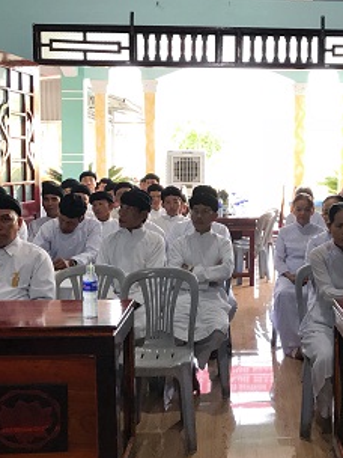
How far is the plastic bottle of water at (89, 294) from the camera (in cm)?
259.0
